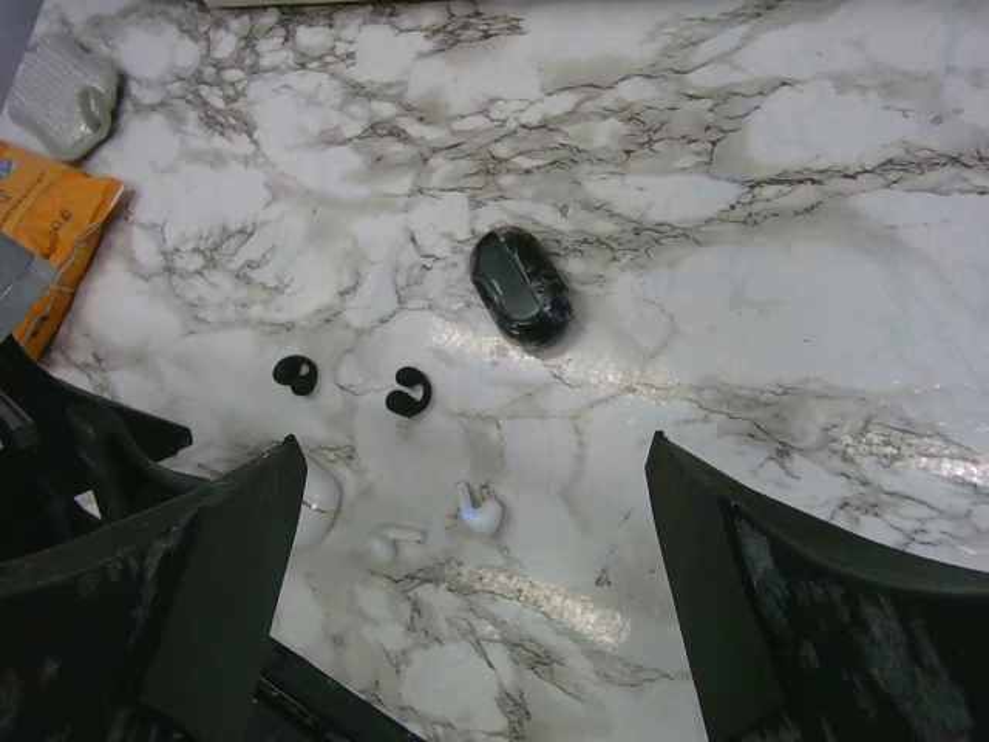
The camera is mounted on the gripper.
The estimated width of the black oval pod at [523, 289] is 38 millimeters.
The black oval pod at [523, 289] lies at roughly 290 millimeters from the camera.
The physical length of the black oval pod at [523, 289] comes to roughly 66 millimeters.
